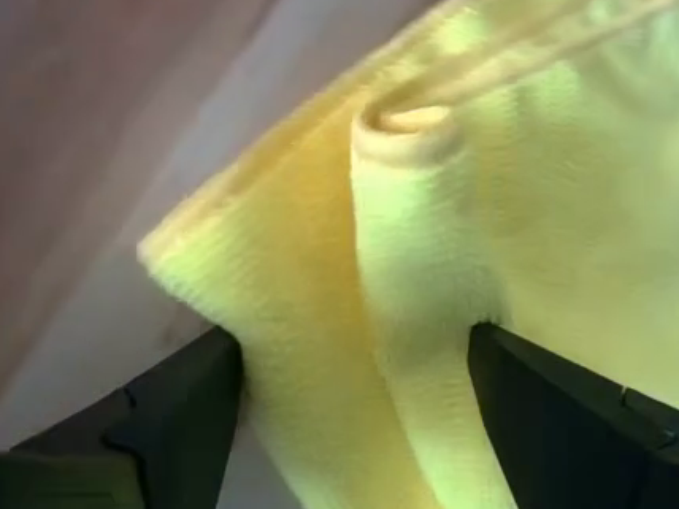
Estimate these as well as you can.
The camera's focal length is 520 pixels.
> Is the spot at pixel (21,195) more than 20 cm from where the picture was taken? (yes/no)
No
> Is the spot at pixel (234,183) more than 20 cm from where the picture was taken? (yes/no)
No
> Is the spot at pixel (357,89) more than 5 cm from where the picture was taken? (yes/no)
Yes
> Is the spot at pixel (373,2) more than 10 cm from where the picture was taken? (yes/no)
Yes
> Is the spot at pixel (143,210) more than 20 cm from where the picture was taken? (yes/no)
No
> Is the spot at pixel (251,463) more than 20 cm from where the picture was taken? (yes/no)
No
